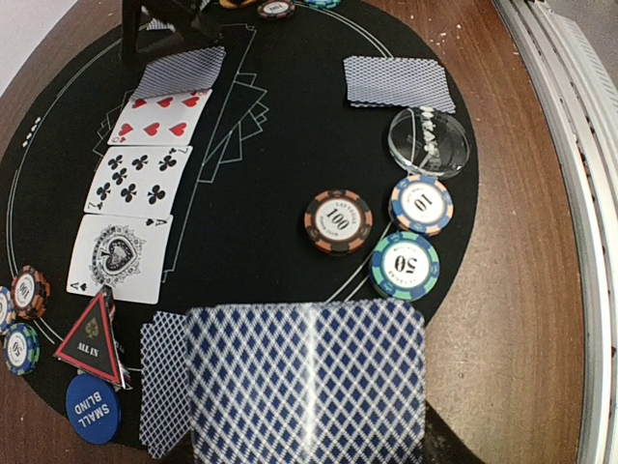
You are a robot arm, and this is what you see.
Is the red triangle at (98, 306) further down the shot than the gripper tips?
No.
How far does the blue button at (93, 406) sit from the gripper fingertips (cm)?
Something like 17.0 centimeters.
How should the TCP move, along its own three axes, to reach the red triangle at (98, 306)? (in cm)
Move 14.4 centimeters left, 2.4 centimeters down and 7.8 centimeters forward.
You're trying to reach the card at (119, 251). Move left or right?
Confirmed: left.
